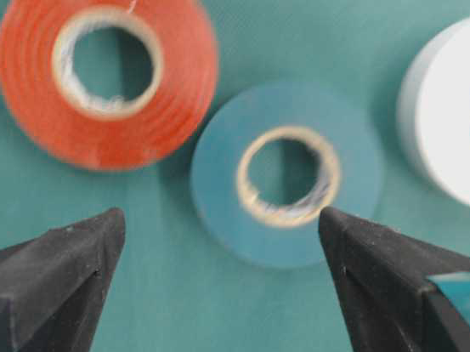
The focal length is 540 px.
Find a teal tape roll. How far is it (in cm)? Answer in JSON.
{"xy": [285, 174], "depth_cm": 21.7}
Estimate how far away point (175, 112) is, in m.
0.191
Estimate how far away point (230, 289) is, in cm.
22.5
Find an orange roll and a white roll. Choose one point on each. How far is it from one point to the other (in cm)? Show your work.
Orange roll: at (106, 78), depth: about 20.4 cm
White roll: at (454, 115), depth: about 19.9 cm
Difference across the image: about 13.0 cm
Depth difference = 20.4 - 19.9 = 0.5 cm
Distance = sqrt(difference across the image^2 + depth difference^2) = sqrt(13.0^2 + 0.5^2) = 13.0 cm
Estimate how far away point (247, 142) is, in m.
0.196
